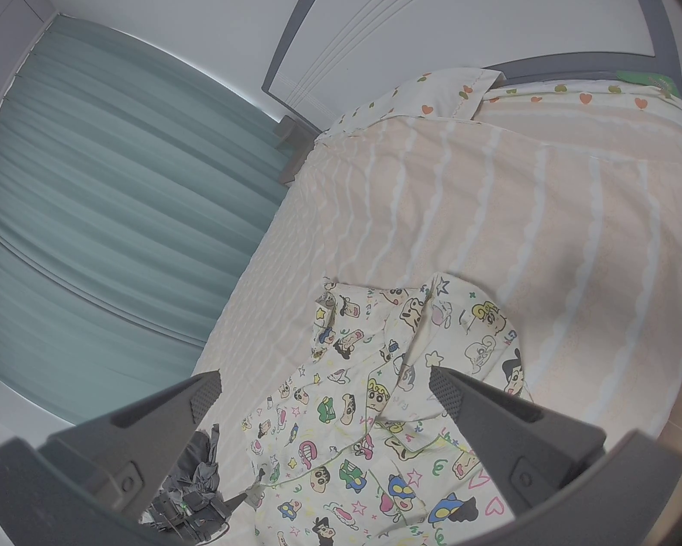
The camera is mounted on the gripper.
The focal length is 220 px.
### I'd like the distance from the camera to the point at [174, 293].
Close to 130.8 cm.

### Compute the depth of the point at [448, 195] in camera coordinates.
About 33.2 cm from the camera.

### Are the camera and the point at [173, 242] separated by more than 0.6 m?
Yep.

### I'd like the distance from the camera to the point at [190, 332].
Looks like 142.9 cm.

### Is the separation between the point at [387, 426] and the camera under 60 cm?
Yep.

